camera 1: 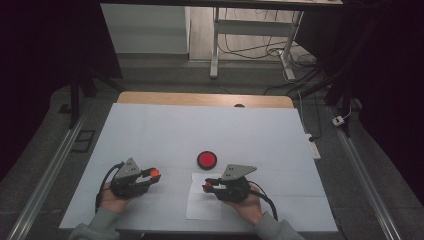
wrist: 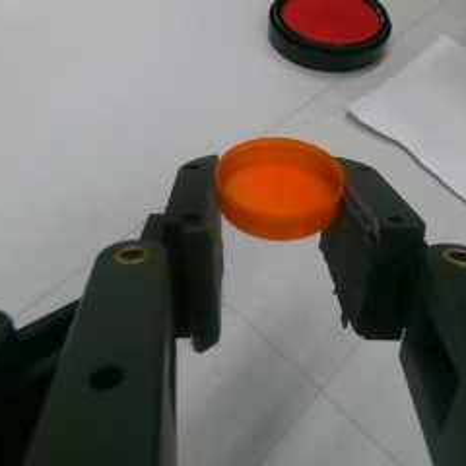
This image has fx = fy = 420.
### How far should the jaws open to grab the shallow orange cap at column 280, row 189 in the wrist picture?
30mm

